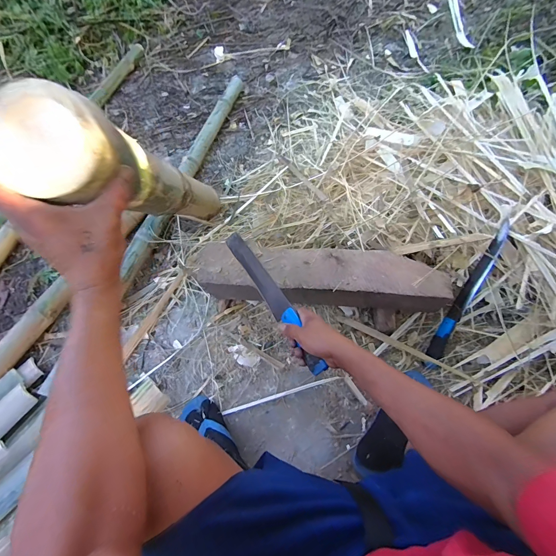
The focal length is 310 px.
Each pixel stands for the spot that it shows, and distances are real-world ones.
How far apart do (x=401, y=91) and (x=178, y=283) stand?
44.46 inches

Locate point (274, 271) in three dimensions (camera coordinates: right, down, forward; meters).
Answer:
(-0.009, -0.016, 0.733)

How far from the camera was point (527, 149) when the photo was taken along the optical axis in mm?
826

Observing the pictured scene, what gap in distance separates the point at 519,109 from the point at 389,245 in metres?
0.560

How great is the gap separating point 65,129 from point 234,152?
2.883 ft

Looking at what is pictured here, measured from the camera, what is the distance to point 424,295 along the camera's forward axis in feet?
2.215

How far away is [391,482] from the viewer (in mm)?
508

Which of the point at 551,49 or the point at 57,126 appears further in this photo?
the point at 551,49

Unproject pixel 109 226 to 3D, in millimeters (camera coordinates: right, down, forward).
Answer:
(-160, -49, 293)

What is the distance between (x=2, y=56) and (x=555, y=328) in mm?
2125

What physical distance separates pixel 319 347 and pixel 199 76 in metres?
1.367

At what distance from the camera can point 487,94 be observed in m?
1.002

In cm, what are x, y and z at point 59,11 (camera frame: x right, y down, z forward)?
(-95.7, -116.6, 135.7)

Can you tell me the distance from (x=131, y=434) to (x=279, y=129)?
3.694ft

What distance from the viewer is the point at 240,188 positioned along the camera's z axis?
1.018 m

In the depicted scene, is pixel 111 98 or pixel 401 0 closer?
pixel 111 98

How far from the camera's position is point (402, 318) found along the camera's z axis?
830 millimetres

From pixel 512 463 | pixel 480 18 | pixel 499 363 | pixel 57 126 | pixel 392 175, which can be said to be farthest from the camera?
pixel 480 18

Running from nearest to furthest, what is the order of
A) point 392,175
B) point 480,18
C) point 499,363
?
point 499,363
point 392,175
point 480,18

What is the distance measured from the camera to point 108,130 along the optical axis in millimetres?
280

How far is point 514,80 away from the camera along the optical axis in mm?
946

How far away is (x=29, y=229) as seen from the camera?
27.2 centimetres

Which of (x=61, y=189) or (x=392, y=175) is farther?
(x=392, y=175)
